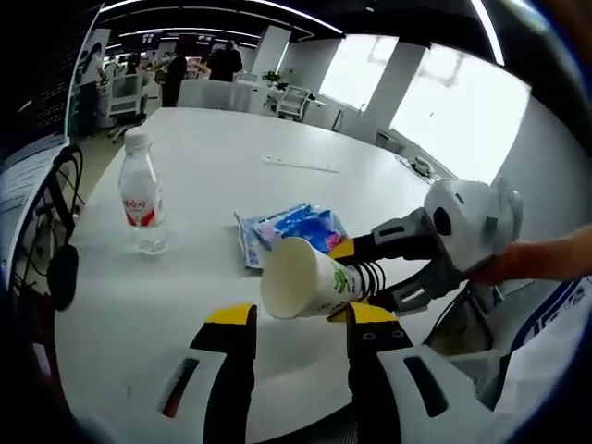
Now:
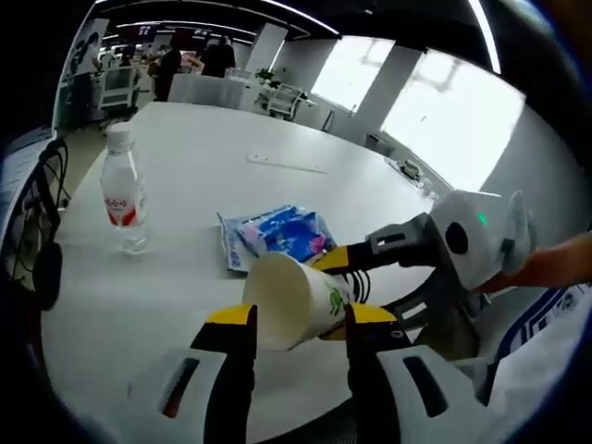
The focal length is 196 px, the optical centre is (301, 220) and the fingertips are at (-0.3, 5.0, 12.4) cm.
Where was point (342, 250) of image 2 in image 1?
[349, 242]
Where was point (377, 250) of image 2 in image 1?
[380, 241]
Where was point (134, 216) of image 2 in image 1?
[153, 217]
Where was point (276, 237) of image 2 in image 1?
[292, 234]
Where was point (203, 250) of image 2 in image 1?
[221, 249]
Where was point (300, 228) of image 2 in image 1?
[315, 226]
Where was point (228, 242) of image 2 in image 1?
[245, 241]
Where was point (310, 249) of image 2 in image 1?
[325, 246]
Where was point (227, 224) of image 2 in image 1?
[244, 223]
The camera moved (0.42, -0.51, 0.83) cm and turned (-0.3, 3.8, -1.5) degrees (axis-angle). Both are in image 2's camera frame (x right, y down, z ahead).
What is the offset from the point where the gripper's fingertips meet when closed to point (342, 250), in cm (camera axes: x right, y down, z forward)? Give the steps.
Same point in image 1: (349, 242)
Lens distortion: small
Without the rotation = (349, 242) rotated by (0.3, -3.8, 1.5) degrees = (335, 242)
Parallax in y = 242 - 250 = -8 px, too small to triangulate
Estimated depth: about 17.7 cm
Right of the camera = (x - centre x) * depth / focal length = (342 - 301) * 17.7 / 196 = 3.7 cm
Down from the camera = (y - centre y) * depth / focal length = (250 - 220) * 17.7 / 196 = 2.7 cm
Offset = (right, down, depth) - fingertips = (3.7, 2.7, 17.7) - (-0.3, 5.0, 12.4) = (4.0, -2.3, 5.3) cm
Between the fingers? no
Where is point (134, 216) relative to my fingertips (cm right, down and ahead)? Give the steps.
Same point in image 1: (153, 217)
Lens distortion: too large to triangulate
Estimated depth: about 16.3 cm
Right of the camera: about -19.2 cm
Down from the camera: about -0.4 cm
Offset = (right, down, depth) - fingertips = (-19.2, -0.4, 16.3) - (-0.3, 5.0, 12.4) = (-18.9, -5.4, 3.9) cm
Between the fingers? no
